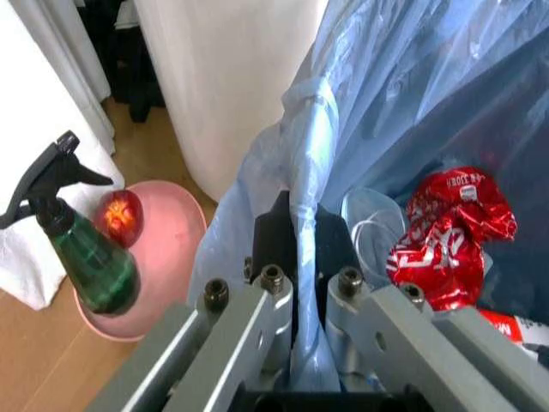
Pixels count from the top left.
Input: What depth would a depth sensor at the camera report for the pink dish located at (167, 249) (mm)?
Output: 466 millimeters
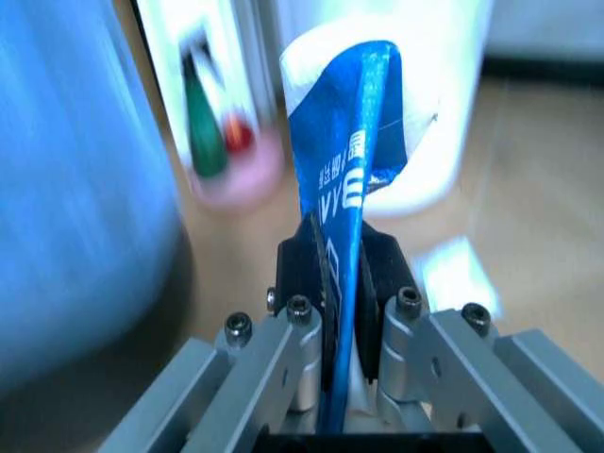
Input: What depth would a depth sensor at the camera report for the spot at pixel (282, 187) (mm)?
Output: 646 millimeters
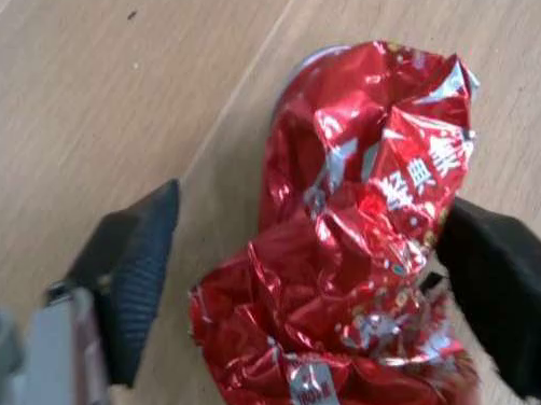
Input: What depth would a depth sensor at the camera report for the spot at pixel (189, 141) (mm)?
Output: 158 millimeters
